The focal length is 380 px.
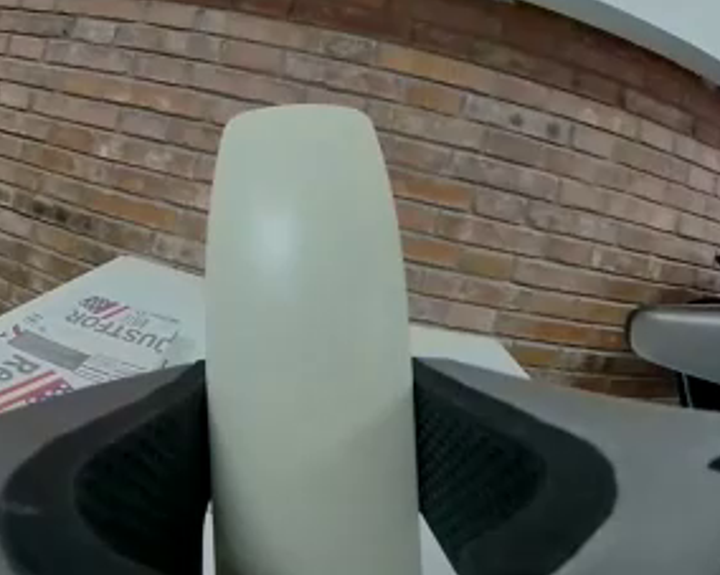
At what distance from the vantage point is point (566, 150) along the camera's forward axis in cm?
73.2

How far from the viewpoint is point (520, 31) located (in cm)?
64.2

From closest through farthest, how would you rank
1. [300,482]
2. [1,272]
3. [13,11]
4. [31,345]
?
[300,482], [31,345], [13,11], [1,272]

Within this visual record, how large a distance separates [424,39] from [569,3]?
28.7 cm

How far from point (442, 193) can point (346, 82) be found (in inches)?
11.32

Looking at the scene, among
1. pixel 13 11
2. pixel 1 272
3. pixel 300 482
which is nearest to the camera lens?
pixel 300 482

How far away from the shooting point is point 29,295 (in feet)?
2.412

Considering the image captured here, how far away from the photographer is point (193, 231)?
0.714 metres

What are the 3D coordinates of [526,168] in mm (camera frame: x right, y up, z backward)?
(344, 227, -735)

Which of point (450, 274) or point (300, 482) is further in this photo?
point (450, 274)

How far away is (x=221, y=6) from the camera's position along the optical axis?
57.1 centimetres

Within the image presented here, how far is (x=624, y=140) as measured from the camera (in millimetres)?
738

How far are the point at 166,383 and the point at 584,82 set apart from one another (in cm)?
91.5

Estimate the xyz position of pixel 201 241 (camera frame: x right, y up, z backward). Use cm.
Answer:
(-31.5, 8.2, -72.2)

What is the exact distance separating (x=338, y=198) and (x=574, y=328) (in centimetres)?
92.3

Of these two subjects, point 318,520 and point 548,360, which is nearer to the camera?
point 318,520

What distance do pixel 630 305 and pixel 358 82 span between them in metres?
0.812

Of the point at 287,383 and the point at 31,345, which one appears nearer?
the point at 287,383

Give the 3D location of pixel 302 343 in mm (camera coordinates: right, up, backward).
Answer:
(-12, -12, -82)

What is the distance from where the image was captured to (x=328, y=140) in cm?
9.6

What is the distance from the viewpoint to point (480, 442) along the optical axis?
0.071m

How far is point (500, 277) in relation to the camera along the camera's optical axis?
80.2 centimetres

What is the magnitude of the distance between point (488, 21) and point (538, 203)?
0.387 m
